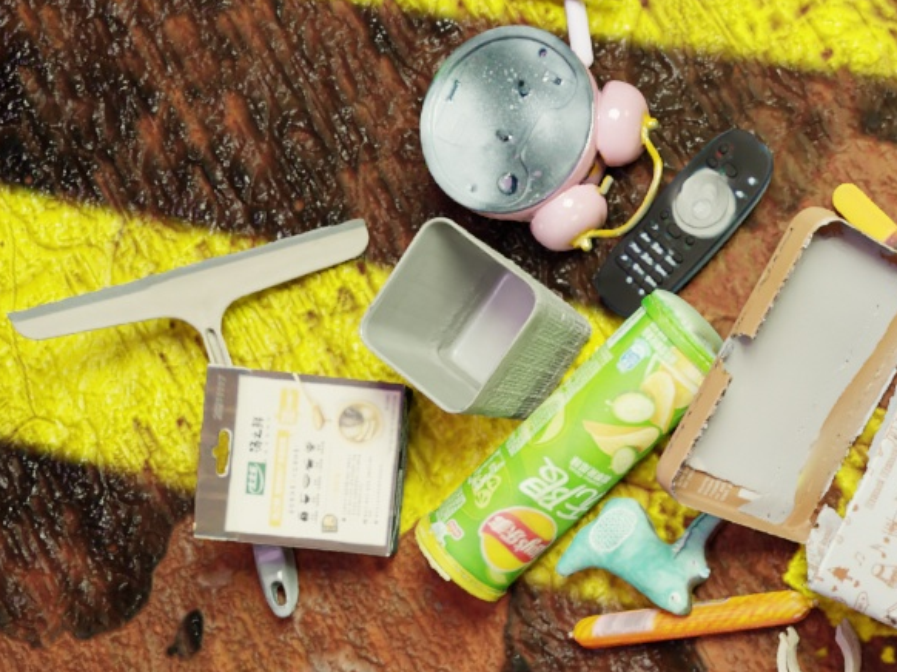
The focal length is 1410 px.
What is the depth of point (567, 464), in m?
0.839
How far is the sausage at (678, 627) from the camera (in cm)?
87.8
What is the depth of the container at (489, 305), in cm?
87.1
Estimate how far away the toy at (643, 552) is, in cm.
88.0
